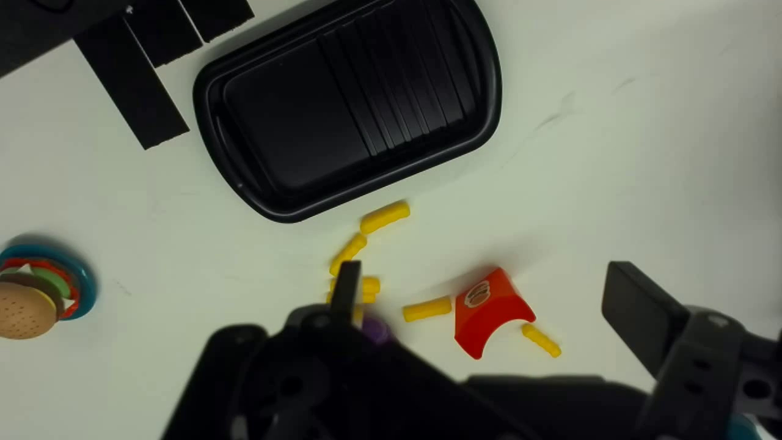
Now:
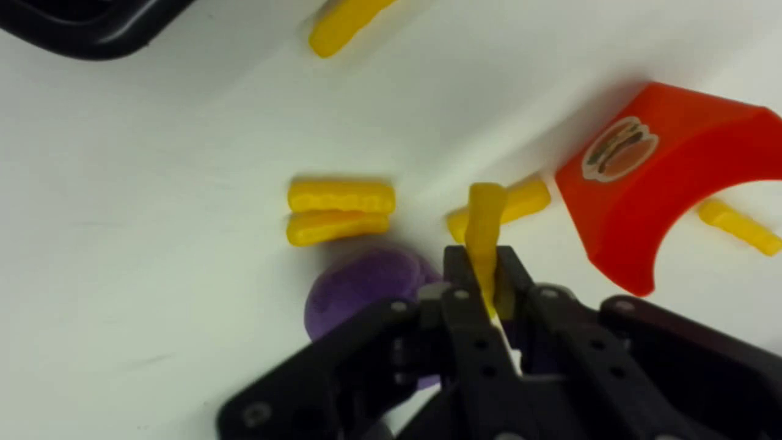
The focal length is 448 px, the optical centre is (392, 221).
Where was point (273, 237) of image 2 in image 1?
[316, 301]
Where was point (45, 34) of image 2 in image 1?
[269, 215]
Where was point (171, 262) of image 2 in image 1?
[263, 304]
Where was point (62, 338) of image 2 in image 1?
[188, 333]
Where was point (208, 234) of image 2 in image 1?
[286, 294]
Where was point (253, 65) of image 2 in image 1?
[333, 229]
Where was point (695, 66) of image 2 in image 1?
[517, 264]
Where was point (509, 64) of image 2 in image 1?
[439, 249]
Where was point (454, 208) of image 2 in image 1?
[407, 304]
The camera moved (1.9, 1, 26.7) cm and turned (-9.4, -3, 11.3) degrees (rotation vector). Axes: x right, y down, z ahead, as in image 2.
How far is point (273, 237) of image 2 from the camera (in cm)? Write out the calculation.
Same point in image 1: (316, 301)
Lens distortion: small
Corrected for the turn = (316, 301) rotated by (9.4, 3, -11.3) degrees = (351, 238)
Parallax in x = 351 - 273 = 78 px
Pixels from centre = 351 - 392 = -41 px
Depth = (focal length · move right - pixels from centre · move ahead) / parallax = (448 · 1.9 - (-41) · 26.7) / 78 = (851.2 - (-1094.7)) / 78 = 1945.9 / 78 = 24.9 cm
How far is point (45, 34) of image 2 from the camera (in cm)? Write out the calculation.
Same point in image 1: (269, 215)
Lens distortion: small
Corrected for the turn = (269, 215) rotated by (9.4, 3, -11.3) degrees = (287, 164)
Parallax in x = 287 - 45 = 242 px
Pixels from centre = 287 - 392 = -105 px
Depth = (focal length · move right - pixels from centre · move ahead) / parallax = (448 · 1.9 - (-105) · 26.7) / 242 = (851.2 - (-2803.5)) / 242 = 3654.7 / 242 = 15.1 cm
